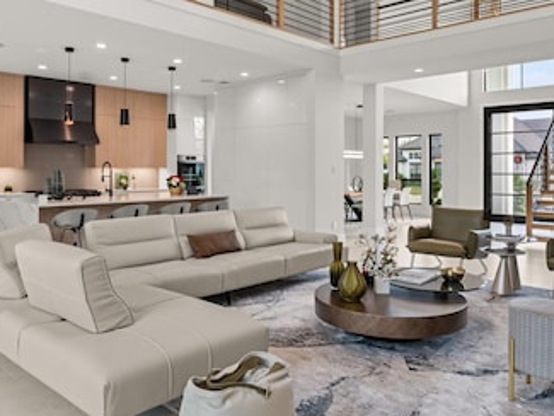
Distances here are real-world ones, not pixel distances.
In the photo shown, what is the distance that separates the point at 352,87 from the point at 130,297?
7.24 m

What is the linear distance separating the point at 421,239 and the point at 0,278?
15.6 ft

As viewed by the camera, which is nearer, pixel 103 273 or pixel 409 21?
pixel 103 273

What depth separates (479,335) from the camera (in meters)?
4.11

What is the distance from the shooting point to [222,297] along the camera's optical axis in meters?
5.08

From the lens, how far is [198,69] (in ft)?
26.8

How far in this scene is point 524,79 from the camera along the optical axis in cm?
1198

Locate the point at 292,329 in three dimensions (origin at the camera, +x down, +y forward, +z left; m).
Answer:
(0.97, 4.14, -0.12)

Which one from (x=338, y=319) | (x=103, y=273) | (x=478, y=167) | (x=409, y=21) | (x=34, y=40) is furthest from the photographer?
(x=478, y=167)

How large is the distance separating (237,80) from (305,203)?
2772mm

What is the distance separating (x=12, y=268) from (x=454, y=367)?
3.05m

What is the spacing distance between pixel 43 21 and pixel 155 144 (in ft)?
18.3

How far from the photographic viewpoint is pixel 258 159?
30.1 ft

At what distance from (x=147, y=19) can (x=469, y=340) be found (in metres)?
4.66

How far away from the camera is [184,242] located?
16.8 feet

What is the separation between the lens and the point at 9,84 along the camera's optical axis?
28.1 feet

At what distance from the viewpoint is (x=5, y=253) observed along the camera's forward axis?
3437mm

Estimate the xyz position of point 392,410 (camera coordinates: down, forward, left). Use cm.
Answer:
(109, 284, -62)

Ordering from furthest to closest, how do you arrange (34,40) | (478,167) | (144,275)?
(478,167)
(34,40)
(144,275)

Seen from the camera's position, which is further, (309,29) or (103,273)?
(309,29)

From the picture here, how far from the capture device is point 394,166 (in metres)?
14.7

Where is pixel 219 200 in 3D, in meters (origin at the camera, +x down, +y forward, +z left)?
(-0.16, 9.02, 1.05)

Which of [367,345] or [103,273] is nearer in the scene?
[103,273]
